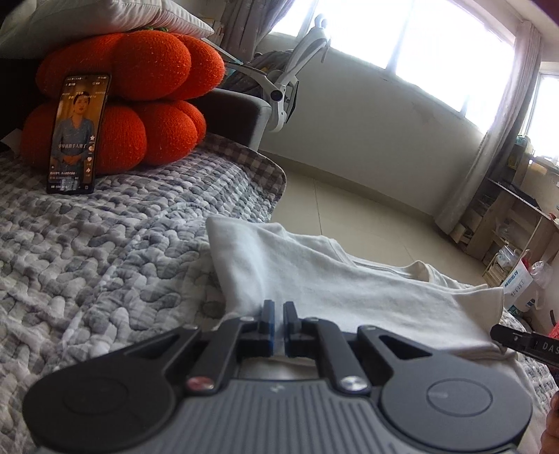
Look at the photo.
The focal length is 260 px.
Input: The grey-and-white quilt at pixel (104, 251) nearer to the lens than point (355, 94)? Answer yes or no.
Output: yes
Input: Am I right that point (462, 192) is closer to the camera than point (232, 196), or not? Answer yes or no.
Output: no
Input: As seen in the photo, which lies farther from the camera: point (172, 309) or point (184, 273)?
Output: Out of point (172, 309) and point (184, 273), the one further from the camera is point (184, 273).
Input: Report the depth value at point (403, 260). [centimeters]
Output: Point (403, 260) lies at roughly 134.2cm from the camera.
Input: Please tell me the depth of point (493, 163) as seen from the camera. [centimeters]
Output: The camera depth at point (493, 163) is 168.8cm.
Input: The grey-and-white quilt at pixel (104, 251) is how far from point (355, 94), in centimeters?
Output: The straight-line distance between point (355, 94) and the grey-and-white quilt at pixel (104, 251) is 209.3cm.
